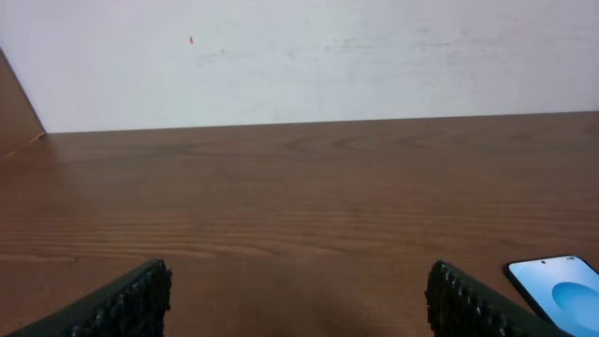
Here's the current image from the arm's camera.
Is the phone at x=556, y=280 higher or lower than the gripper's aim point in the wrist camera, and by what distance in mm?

Down by 136 mm

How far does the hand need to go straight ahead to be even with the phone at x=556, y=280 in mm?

~127 mm

